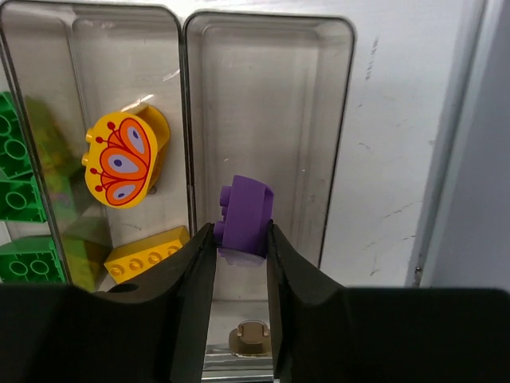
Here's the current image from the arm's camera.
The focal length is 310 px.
Input: To slide the purple lego @ x=245, y=201 away from the yellow brick @ x=130, y=259, which way should I push it, left or right, from the camera's view?
[1] right
[2] left
Output: 1
Input: Suppose a cable pulls the purple lego @ x=245, y=201 and the yellow brick @ x=130, y=259 toward the lens at the same speed. Does the yellow brick @ x=130, y=259 arrive first?
[1] no
[2] yes
Output: 1
Input: If a robot misplaced the yellow brick @ x=130, y=259 onto the purple lego @ x=245, y=201's location, which direction in the image fixes it, right or left?
[1] left
[2] right
Output: 1
Input: Using a camera frame where z increases straight out from the lens, is the z value of the yellow brick @ x=130, y=259 larger than that of the purple lego @ x=245, y=201?
[1] no
[2] yes
Output: 2
Input: Would a line sliding down from the top of the photo reach the purple lego @ x=245, y=201 before the yellow brick @ x=130, y=259?
[1] yes
[2] no
Output: 1
